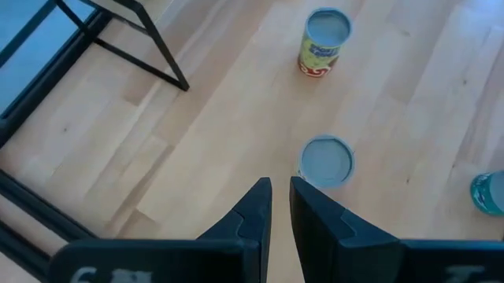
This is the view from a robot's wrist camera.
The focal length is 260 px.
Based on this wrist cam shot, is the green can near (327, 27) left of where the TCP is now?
No.
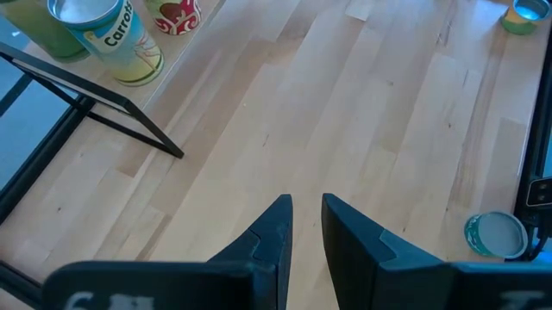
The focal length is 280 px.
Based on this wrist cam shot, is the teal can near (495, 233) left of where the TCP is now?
No.
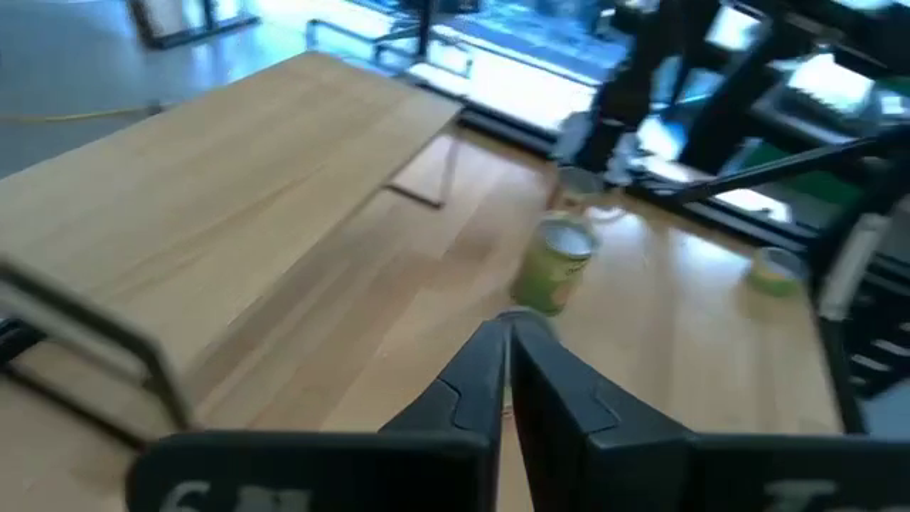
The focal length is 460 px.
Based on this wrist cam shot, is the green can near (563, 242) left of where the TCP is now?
No.
